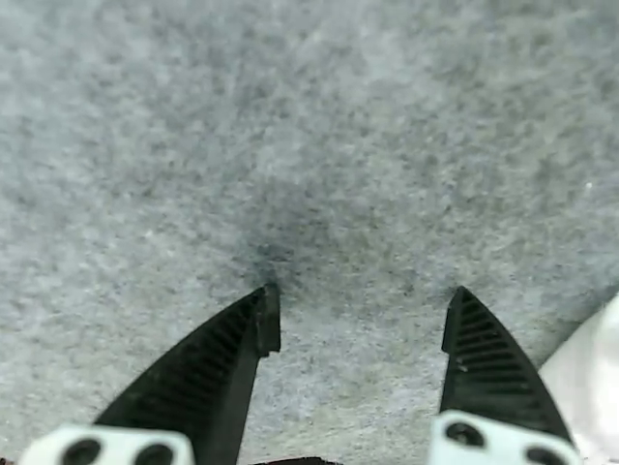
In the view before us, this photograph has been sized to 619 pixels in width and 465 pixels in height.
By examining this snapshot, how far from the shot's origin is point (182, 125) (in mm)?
85

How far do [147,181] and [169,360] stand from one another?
0.038 m

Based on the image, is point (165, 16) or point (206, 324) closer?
point (165, 16)

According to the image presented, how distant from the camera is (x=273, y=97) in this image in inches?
3.20

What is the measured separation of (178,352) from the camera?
97mm

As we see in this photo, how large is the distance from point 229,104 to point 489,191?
59 millimetres

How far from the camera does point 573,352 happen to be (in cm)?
13.7

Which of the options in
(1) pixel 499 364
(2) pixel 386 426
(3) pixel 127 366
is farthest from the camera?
(2) pixel 386 426

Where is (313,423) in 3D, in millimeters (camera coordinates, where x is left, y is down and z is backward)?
(-6, 75, -171)

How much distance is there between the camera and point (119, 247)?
0.106 m

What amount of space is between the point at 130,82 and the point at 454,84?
0.192 ft

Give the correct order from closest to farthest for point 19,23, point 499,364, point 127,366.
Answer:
1. point 19,23
2. point 499,364
3. point 127,366

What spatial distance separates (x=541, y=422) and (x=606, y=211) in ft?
0.175

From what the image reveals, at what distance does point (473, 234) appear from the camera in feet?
0.348

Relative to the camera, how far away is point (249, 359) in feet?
0.347

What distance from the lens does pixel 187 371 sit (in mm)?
92

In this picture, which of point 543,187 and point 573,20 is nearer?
point 573,20

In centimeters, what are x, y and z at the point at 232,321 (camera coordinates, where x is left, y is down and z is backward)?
(1.6, 2.3, -10.8)

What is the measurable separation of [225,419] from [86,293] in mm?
55

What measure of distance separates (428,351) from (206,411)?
80 millimetres

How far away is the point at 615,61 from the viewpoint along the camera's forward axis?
7.8 cm

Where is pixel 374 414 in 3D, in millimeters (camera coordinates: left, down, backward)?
(-29, 71, -169)

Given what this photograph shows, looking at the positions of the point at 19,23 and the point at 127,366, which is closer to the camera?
the point at 19,23
